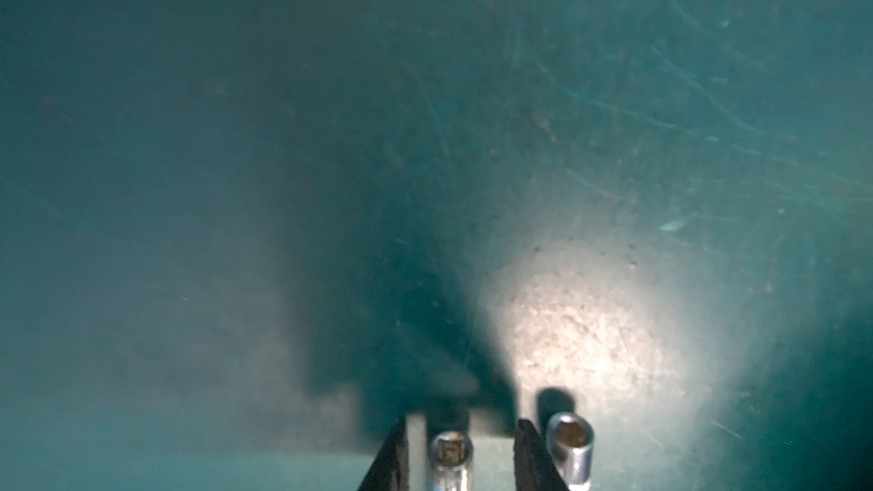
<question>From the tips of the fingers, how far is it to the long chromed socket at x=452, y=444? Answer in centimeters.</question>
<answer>Distance is 0.7 cm.</answer>
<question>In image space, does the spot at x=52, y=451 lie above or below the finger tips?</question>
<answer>In the photo, the spot at x=52, y=451 is below the finger tips.</answer>
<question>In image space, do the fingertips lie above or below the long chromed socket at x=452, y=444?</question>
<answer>The fingertips appear above the long chromed socket at x=452, y=444 in the frame.</answer>
